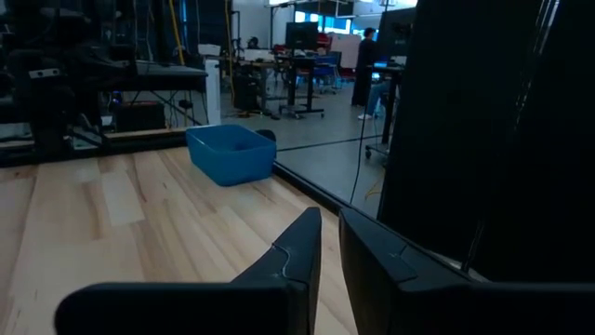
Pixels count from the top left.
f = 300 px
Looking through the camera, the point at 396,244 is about 7.5 centimeters away.
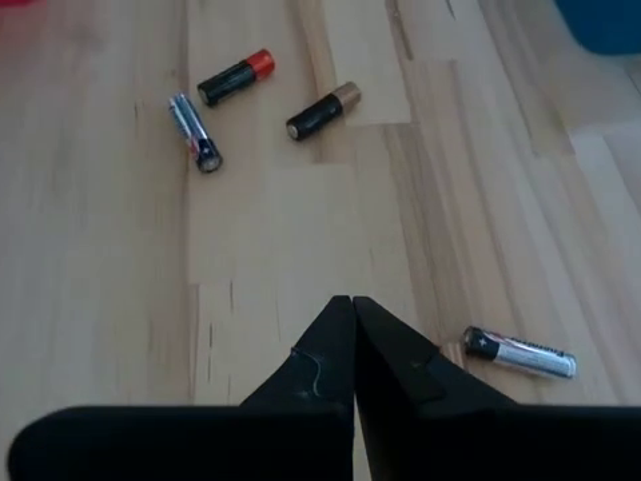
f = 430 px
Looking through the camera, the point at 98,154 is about 23.7 centimeters away.
